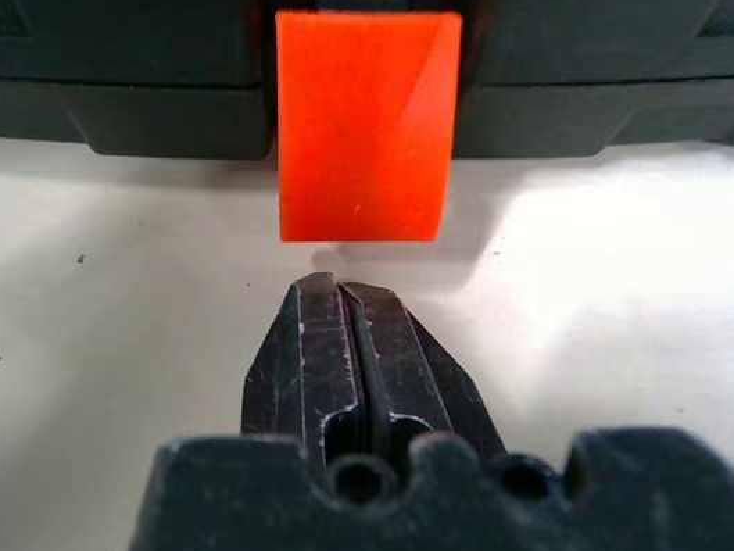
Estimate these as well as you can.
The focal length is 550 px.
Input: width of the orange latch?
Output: About 0.03 metres.
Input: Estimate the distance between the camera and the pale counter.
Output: About 0.10 metres.
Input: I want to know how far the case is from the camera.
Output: About 0.10 metres.
